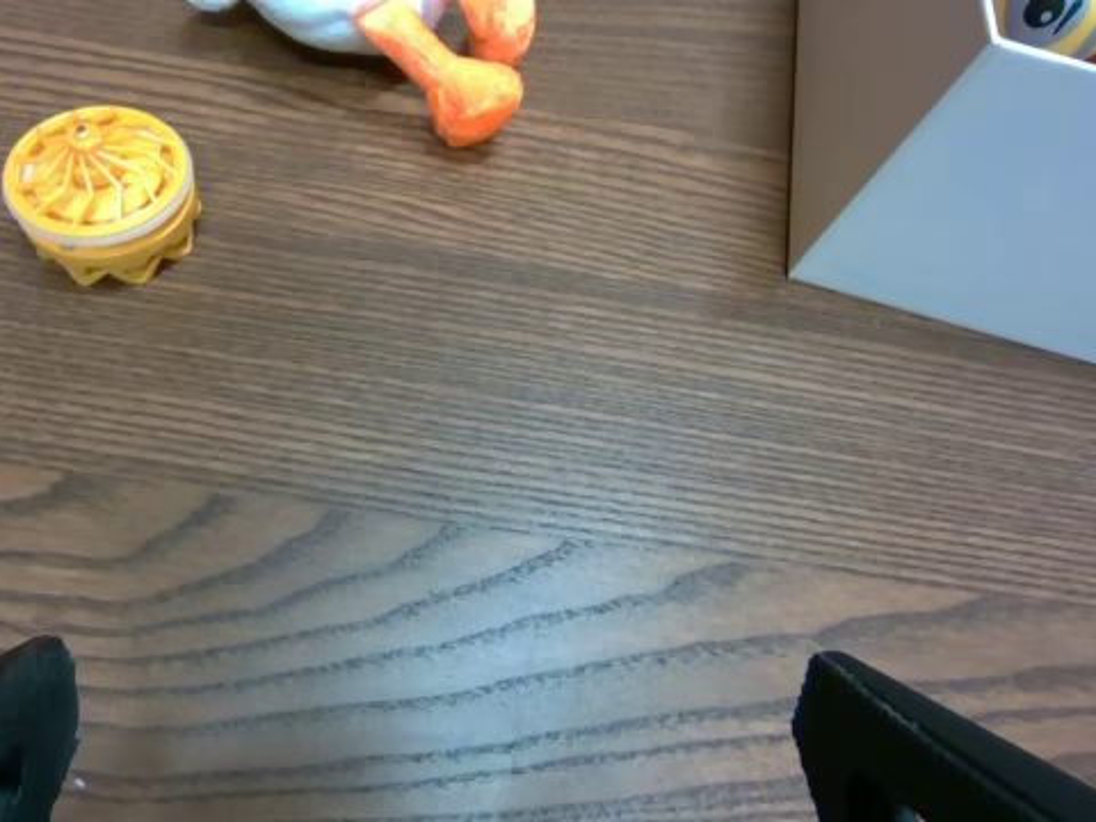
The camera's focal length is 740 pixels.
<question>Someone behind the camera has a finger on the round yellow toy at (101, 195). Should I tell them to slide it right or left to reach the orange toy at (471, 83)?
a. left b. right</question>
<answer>b</answer>
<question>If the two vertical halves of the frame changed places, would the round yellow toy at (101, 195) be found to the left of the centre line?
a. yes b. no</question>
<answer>b</answer>
